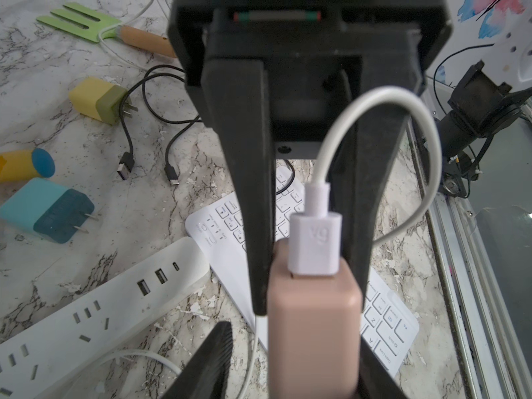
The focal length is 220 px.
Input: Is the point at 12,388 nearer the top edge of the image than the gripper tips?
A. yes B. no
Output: B. no
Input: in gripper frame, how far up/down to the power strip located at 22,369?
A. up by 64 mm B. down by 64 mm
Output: B. down by 64 mm
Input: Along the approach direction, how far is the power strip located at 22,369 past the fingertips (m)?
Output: 0.020 m.
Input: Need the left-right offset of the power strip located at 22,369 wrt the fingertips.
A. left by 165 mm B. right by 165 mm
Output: A. left by 165 mm
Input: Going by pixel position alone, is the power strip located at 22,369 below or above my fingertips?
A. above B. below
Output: B. below
